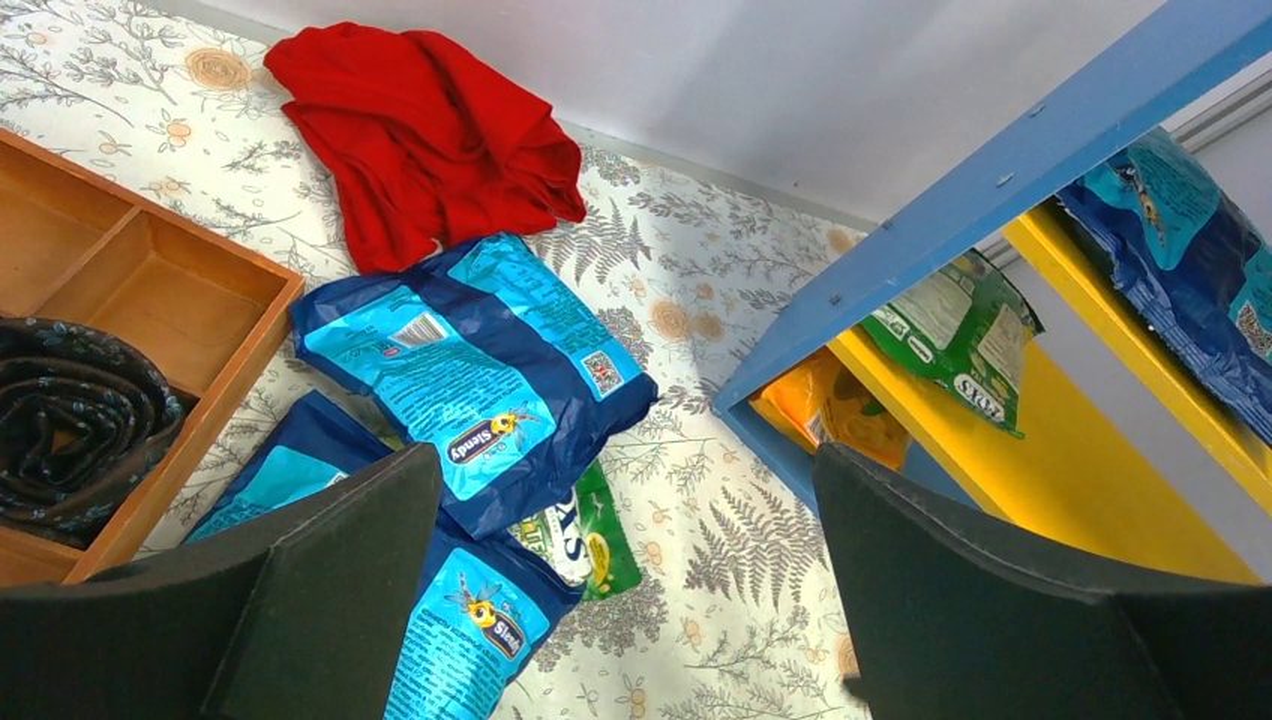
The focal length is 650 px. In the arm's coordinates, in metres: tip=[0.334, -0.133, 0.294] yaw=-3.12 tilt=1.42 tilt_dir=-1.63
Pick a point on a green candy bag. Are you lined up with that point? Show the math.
Green candy bag: pixel (572, 533)
Spot straight below the gripper: (397, 620)
Offset right in the image ≈ 0.091 m
Offset up in the image ≈ 0.055 m
Image right, in the arm's axes = (cos(yaw), sin(yaw)) = (cos(-3.12), sin(-3.12)) = (-1.000, -0.022)
Image up, in the arm's axes = (-sin(yaw), cos(yaw)) = (0.022, -1.000)
Move = offset right × image right + offset up × image up = 0.091 × (-1.000, -0.022) + 0.055 × (0.022, -1.000) = (-0.090, -0.057) m
New position = tip + move = (0.334, -0.133) + (-0.090, -0.057) = (0.244, -0.190) m
Length of the move = √((-0.090)² + (-0.057)²) = 0.107 m
Lined up (within 0.02 m)? 0.107 ≥ 0.02, so no
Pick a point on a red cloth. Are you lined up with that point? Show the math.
Red cloth: pixel (443, 149)
Spot straight below the gripper: (397, 620)
Offset right in the image ≈ -0.035 m (as if seen from straight overhead; perspective puts the point's pixel right of the landing spot)
Offset up in the image ≈ 0.310 m
Image right, in the arm's axes = (cos(yaw), sin(yaw)) = (cos(-3.12), sin(-3.12)) = (-1.000, -0.022)
Image up, in the arm's axes = (-sin(yaw), cos(yaw)) = (0.022, -1.000)
Move = offset right × image right + offset up × image up = -0.035 × (-1.000, -0.022) + 0.310 × (0.022, -1.000) = (0.042, -0.309) m
New position = tip + move = (0.334, -0.133) + (0.042, -0.309) = (0.376, -0.442) m
Length of the move = √(0.042² + (-0.309)²) = 0.312 m
Lined up (within 0.02 m)? 0.312 ≥ 0.02, so no
